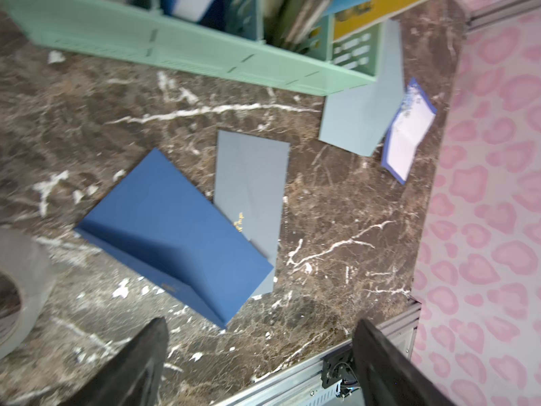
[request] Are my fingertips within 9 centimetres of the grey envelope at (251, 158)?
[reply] no
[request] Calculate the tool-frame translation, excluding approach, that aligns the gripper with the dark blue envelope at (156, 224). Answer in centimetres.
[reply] left: 11.7 centimetres and down: 4.8 centimetres
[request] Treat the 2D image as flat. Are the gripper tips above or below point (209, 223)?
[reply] below
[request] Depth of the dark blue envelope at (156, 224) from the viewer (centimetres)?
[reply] 25.5 centimetres
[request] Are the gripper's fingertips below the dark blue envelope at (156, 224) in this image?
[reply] yes
